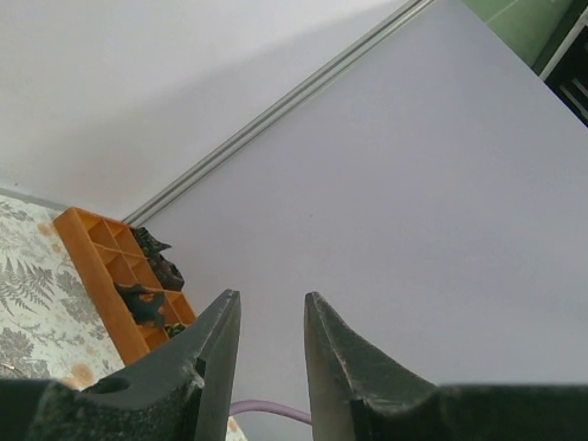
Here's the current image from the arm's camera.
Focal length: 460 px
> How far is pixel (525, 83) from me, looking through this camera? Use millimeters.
Pixel (525, 83) sits about 991 millimeters away.
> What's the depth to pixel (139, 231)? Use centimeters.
98.9 centimeters from the camera.
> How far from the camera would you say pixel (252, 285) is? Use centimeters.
Estimated at 106.1 centimeters.
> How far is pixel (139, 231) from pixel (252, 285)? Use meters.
Straight line: 0.282 meters.
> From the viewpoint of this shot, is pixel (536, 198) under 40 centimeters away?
No
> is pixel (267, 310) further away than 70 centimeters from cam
Yes
